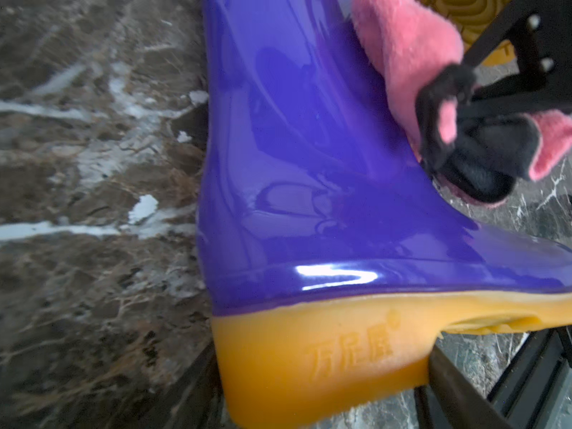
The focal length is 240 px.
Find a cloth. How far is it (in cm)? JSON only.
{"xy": [476, 154], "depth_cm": 14.6}
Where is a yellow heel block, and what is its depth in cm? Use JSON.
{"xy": [310, 359], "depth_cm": 6.5}
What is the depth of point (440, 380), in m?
0.073
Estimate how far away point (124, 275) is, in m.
0.091
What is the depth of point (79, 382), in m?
0.079
